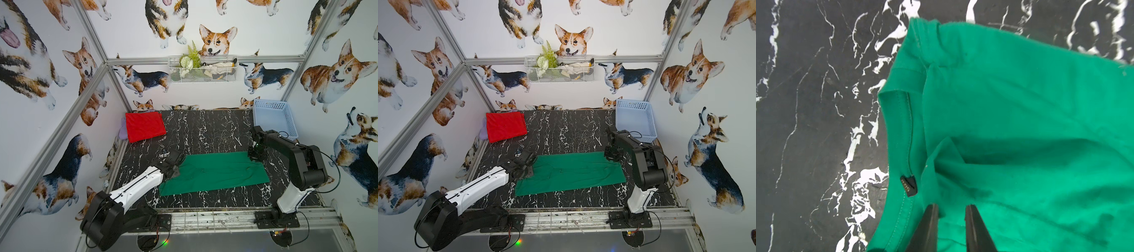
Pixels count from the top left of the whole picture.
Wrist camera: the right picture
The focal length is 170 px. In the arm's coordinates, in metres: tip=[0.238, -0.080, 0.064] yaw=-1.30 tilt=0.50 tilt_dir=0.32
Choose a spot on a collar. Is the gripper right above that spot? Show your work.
Collar: at (899, 138)
Going straight down, the gripper lands at: (955, 181)
Offset right in the image ≈ -0.048 m
Offset up in the image ≈ 0.035 m
Image right, in the arm's axes = (cos(yaw), sin(yaw)) = (cos(-1.30), sin(-1.30)) = (0.267, -0.964)
Image up, in the arm's axes = (-sin(yaw), cos(yaw)) = (0.964, 0.267)
Move = offset right × image right + offset up × image up = -0.048 × (0.267, -0.964) + 0.035 × (0.964, 0.267) = (0.021, 0.056) m
Target = tip + move = (0.238, -0.080) + (0.021, 0.056) = (0.259, -0.024) m
Length of the move = √(0.021² + 0.056²) = 0.060 m
Lined up (within 0.02 m)? 0.060 ≥ 0.02, so no
